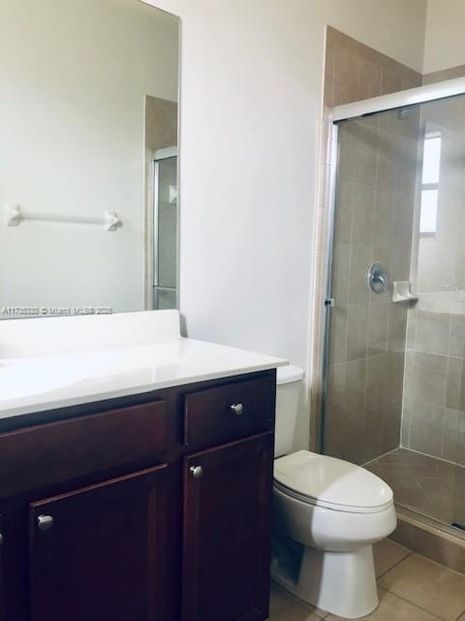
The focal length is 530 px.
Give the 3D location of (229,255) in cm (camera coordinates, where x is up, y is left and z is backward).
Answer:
(20, 1, -194)

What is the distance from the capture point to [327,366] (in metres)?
2.43

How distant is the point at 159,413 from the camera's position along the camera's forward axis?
1.20 meters

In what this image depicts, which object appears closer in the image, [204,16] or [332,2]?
[204,16]

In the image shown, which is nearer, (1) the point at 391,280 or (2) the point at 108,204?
(2) the point at 108,204

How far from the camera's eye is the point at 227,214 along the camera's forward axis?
1.92 metres

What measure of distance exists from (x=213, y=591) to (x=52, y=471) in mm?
606

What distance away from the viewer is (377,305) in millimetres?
2689

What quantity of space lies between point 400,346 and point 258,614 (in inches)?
69.3

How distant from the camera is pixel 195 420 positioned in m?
1.27

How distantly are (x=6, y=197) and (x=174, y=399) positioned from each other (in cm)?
72

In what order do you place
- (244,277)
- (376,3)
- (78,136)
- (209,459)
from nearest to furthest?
(209,459), (78,136), (244,277), (376,3)

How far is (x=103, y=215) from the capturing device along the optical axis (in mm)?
1619

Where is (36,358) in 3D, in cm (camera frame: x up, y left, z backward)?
(-13, 53, -144)

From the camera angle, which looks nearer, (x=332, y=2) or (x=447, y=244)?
(x=332, y=2)

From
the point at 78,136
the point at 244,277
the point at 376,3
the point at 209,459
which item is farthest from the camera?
the point at 376,3

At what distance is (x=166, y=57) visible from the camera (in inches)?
66.5

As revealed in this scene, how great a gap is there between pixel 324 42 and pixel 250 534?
6.25 ft

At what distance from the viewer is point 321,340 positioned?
93.5 inches

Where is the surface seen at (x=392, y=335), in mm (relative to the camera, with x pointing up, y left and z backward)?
(-132, -855, -2822)

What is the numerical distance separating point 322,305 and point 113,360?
121 centimetres

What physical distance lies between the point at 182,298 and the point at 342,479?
0.81 m

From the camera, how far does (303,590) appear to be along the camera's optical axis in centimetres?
178
